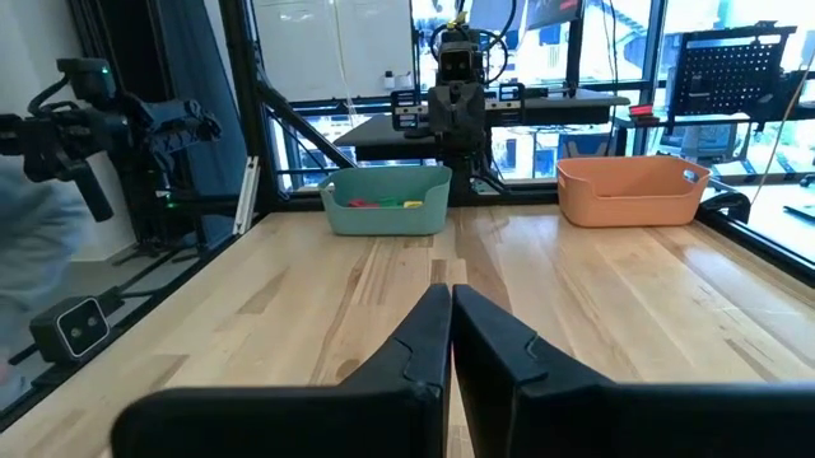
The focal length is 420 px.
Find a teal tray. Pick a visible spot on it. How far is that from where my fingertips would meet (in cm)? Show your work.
Where the fingertips would meet: at (455, 301), depth ≈ 10.9 cm
Teal tray: at (377, 183), depth ≈ 72.0 cm
Ahead = object depth - fingertip depth = 72.0 - 10.9 = 61.1 cm
Right of the fingertips ≈ -7.6 cm
Down from the fingertips ≈ -10.1 cm
Distance = √(ahead² + right² + down²) = √(61.1² + (-7.6)² + (-10.1)²) = 62.4 cm
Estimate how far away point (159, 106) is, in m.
0.769
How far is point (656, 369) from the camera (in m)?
0.336
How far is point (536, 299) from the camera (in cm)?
44.6
